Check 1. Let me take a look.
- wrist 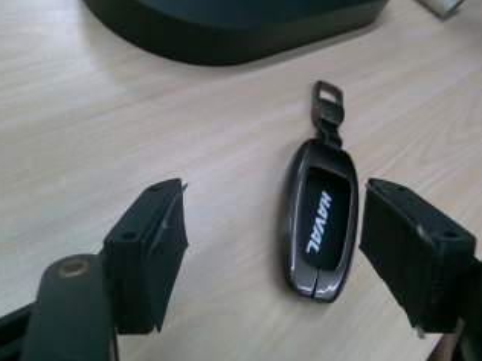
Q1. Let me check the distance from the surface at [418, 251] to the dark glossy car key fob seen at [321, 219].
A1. 3.4 inches

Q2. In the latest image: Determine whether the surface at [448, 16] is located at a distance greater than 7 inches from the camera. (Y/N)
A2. Y

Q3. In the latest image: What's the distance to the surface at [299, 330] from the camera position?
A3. 5.8 inches

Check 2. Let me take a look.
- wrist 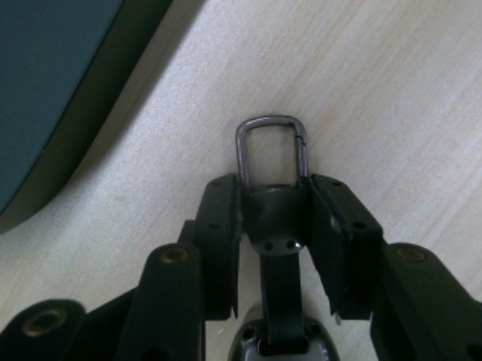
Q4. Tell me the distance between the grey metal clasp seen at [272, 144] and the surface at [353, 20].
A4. 1.7 inches

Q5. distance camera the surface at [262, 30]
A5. 3.8 inches

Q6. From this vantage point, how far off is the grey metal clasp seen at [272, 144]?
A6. 4.1 inches

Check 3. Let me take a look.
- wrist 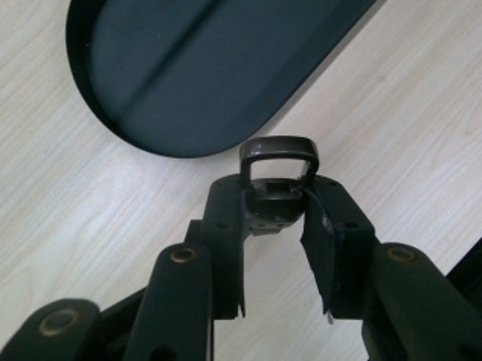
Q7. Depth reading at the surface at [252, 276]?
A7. 10.3 inches

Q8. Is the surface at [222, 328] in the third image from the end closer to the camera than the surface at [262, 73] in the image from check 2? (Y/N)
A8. N

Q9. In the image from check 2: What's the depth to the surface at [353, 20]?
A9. 3.8 inches

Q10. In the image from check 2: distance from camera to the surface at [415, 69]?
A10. 4.0 inches

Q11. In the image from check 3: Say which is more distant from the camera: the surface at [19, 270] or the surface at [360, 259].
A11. the surface at [19, 270]

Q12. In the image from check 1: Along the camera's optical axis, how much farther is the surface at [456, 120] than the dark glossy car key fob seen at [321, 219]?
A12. 4.3 inches

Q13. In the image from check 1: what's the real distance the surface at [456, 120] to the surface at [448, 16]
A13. 7.3 inches

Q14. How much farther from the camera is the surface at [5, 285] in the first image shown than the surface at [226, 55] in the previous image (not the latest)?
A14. 0.9 inches

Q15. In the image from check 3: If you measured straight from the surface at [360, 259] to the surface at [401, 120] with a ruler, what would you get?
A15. 8.5 inches

